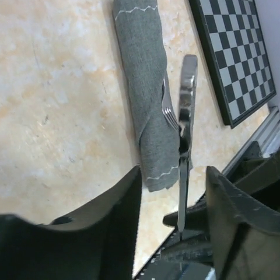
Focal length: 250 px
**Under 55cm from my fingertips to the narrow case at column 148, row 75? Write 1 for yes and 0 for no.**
1

